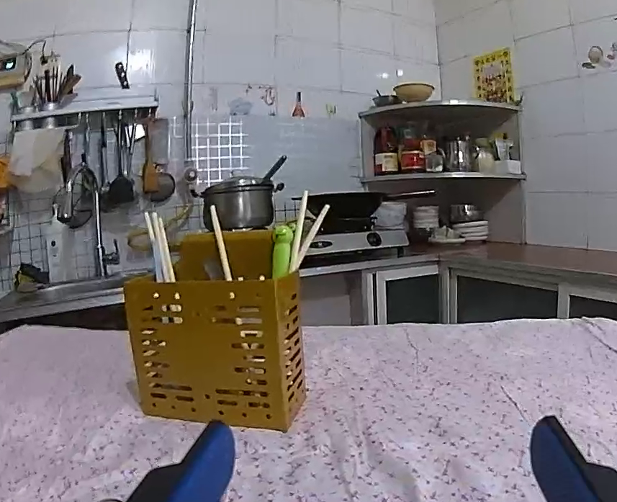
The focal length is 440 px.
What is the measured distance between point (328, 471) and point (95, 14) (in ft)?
6.332

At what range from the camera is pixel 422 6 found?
86.94 inches

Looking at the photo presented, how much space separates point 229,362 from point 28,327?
24.42 inches

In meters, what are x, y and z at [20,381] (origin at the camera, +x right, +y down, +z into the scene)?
(-0.385, 0.153, 0.473)

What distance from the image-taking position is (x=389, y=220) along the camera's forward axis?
1.931 metres

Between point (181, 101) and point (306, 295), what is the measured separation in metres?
0.974

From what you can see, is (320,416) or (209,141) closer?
(320,416)

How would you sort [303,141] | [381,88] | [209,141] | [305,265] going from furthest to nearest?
[381,88] > [303,141] > [209,141] > [305,265]

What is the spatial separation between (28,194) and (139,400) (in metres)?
1.446

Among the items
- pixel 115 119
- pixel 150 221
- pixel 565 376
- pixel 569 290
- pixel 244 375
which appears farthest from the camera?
pixel 115 119

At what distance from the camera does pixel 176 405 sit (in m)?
0.389

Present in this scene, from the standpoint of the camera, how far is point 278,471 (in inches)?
11.65

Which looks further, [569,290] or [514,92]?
[514,92]

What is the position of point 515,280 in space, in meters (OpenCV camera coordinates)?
(0.635, 0.083, 1.262)

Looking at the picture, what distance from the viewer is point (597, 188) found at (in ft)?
4.912

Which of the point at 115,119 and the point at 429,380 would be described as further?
the point at 115,119

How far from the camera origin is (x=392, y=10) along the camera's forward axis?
213.0 cm

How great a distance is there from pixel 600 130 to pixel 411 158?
84.6 cm

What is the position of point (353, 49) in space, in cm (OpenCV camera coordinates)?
(18.8, -100.8, 204.2)

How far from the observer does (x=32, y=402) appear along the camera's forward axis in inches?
16.24

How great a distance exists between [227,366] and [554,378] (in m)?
0.330

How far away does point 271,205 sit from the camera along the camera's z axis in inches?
58.97

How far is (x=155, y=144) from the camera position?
1.627m
